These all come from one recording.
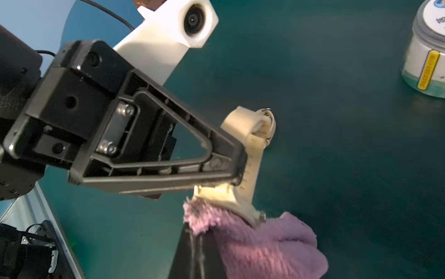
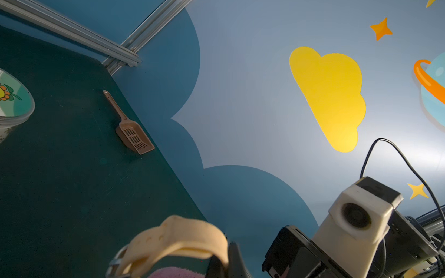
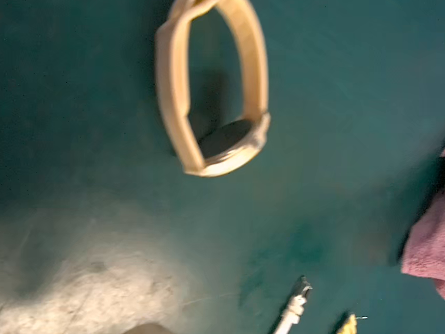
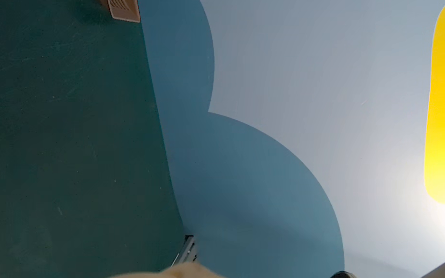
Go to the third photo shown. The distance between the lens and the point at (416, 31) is 28 centimetres.
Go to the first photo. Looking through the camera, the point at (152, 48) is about 13 centimetres away.
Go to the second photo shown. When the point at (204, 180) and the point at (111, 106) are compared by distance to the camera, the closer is the point at (111, 106).
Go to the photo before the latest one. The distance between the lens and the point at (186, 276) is 17 centimetres.
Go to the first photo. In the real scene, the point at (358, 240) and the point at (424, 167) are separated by 11 centimetres, point to point.
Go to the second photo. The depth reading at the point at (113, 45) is 53 centimetres.
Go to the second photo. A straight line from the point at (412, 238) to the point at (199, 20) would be 66 centimetres long.
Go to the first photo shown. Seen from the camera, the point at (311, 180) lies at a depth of 31 centimetres.
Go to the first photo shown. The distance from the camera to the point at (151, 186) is 11 centimetres.
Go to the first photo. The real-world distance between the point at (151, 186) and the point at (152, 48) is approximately 8 centimetres.
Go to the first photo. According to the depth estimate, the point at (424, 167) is 28 centimetres from the camera.
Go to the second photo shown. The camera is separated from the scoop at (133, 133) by 50 centimetres.
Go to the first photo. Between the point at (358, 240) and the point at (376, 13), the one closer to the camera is the point at (358, 240).
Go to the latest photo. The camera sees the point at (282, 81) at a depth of 58 centimetres.
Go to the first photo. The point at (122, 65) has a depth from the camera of 12 centimetres.
